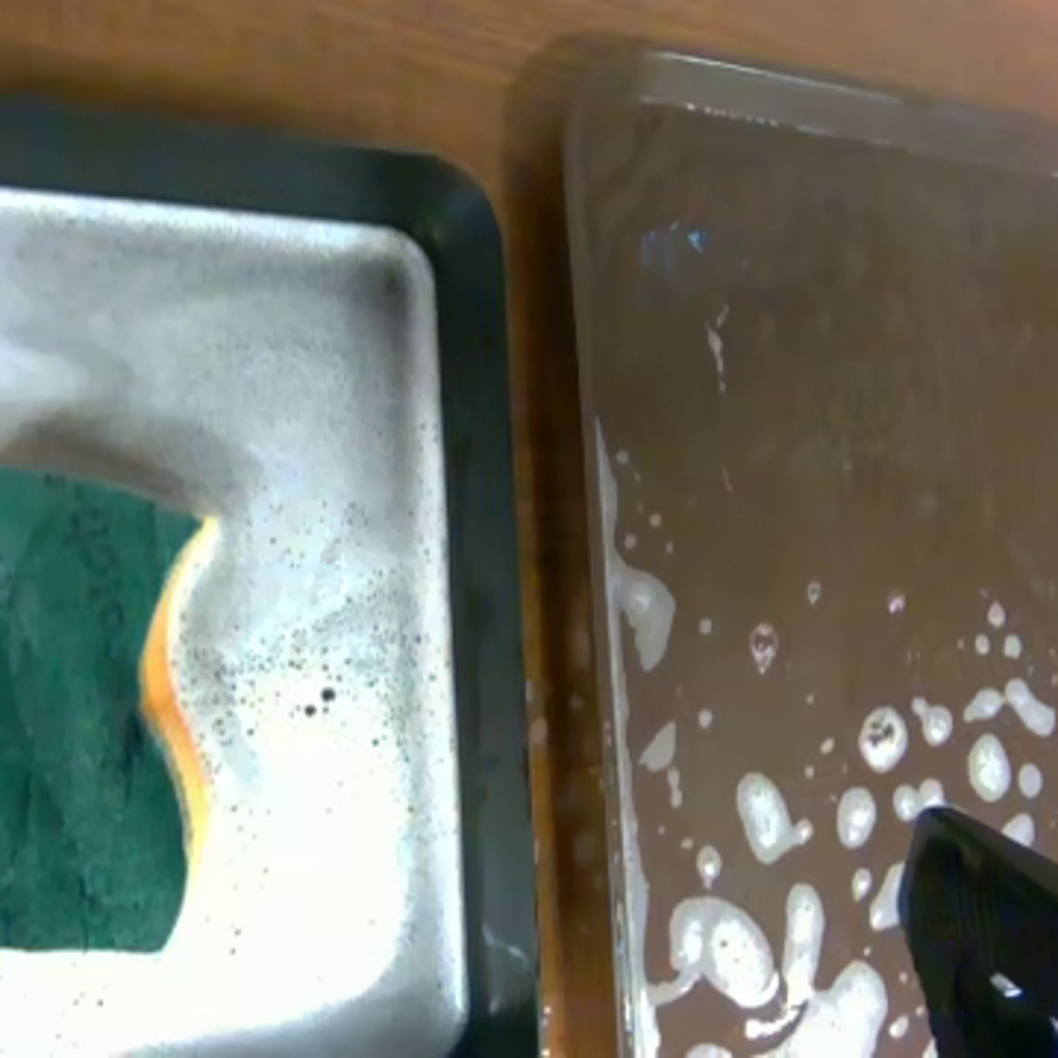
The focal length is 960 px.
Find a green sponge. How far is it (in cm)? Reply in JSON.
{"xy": [57, 706], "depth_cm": 22.8}
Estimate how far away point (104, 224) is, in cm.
27.7
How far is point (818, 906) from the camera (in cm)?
33.7
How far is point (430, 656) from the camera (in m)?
0.295
